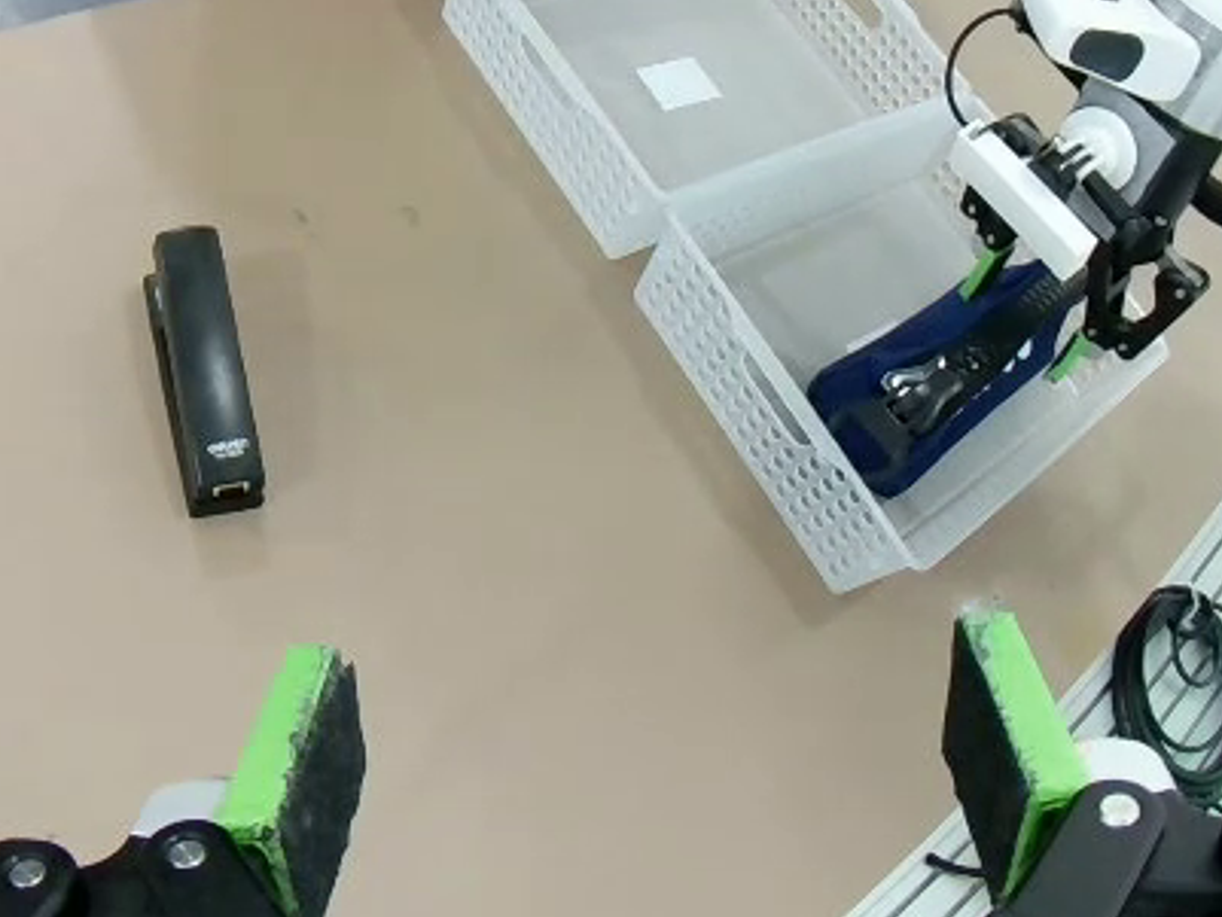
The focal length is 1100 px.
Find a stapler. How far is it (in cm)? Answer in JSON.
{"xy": [205, 373], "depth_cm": 41.9}
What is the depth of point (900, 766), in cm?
50.5
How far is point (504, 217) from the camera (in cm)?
57.7
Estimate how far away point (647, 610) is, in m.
0.50
